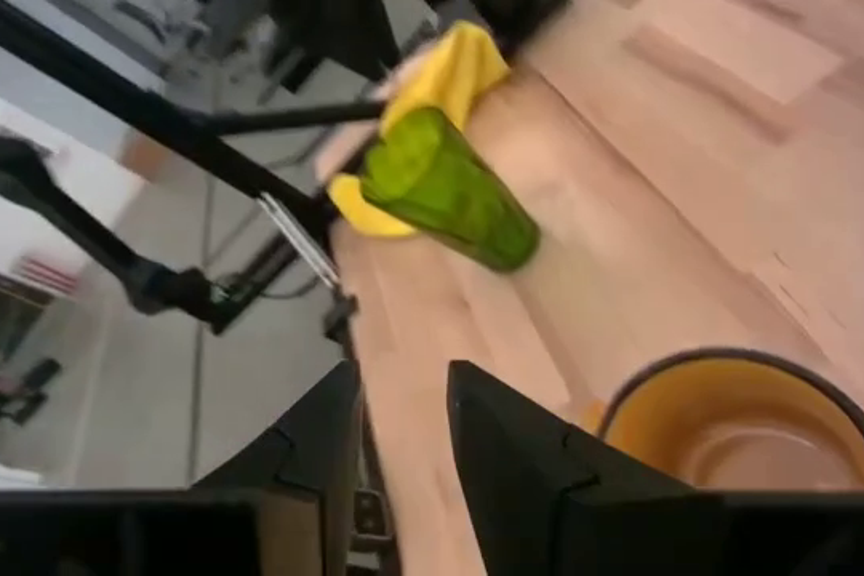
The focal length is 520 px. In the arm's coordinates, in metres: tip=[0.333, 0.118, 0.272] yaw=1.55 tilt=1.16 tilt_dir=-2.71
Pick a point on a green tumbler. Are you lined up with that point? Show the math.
Green tumbler: pixel (432, 184)
Spot straight below the gripper: (773, 546)
Error right in the picture ≈ -0.092 m
Error up in the picture ≈ 0.236 m
Picture right, in the arm's axes = (cos(yaw), sin(yaw)) = (cos(1.55), sin(1.55)) = (0.021, 1.000)
Picture up, in the arm's axes = (-sin(yaw), cos(yaw)) = (-1.000, 0.021)
Move = error right * picture right + error up * picture up = -0.092 * (0.021, 1.000) + 0.236 * (-1.000, 0.021) = (-0.238, -0.087) m
Target = tip + move = (0.333, 0.118) + (-0.238, -0.087) = (0.095, 0.031) m
Distance to move = sqrt((-0.238)^2 + (-0.087)^2) = 0.253 m
Lined up (within 0.02 m)? 0.253 >= 0.02, so no
